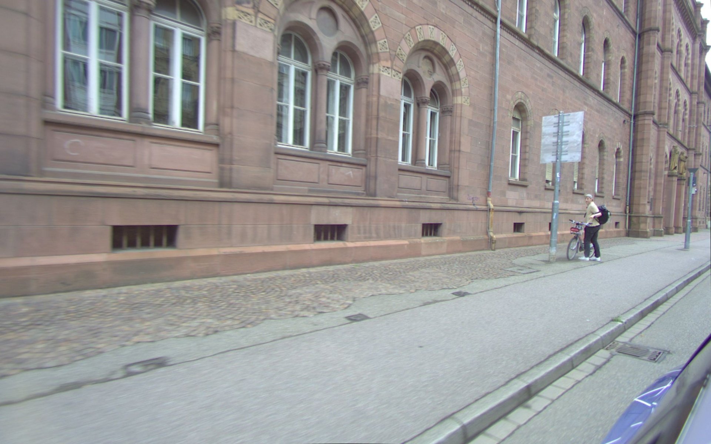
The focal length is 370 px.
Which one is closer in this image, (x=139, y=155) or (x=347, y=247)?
(x=139, y=155)

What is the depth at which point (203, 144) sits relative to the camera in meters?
6.33

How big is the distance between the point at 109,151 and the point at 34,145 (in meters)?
0.84

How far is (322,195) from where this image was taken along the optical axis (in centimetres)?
766

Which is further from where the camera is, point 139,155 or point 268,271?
point 268,271

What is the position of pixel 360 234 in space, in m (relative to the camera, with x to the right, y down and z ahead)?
(0.22, 0.36, 8.28)

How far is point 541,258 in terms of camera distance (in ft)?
32.7

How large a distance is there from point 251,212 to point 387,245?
353 centimetres

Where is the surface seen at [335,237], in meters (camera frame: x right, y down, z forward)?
(-0.33, 0.43, 8.16)

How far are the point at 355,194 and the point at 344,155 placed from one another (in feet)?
2.98

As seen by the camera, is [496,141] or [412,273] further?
[496,141]

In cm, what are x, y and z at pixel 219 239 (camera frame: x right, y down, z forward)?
(-222, 35, 622)

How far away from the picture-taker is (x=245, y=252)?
6.43m

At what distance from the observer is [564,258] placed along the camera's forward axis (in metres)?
10.4

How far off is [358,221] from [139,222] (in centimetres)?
433

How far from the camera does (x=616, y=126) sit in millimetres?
20413

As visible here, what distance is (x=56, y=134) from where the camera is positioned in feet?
16.6

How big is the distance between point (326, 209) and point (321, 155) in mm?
1151

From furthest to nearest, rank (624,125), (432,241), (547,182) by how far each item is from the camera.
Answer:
1. (624,125)
2. (547,182)
3. (432,241)

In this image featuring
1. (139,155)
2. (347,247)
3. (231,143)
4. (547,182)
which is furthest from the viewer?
(547,182)

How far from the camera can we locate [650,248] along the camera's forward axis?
14.1 meters

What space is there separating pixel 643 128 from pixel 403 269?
2296 cm

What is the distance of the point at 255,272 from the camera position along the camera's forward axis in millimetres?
6570
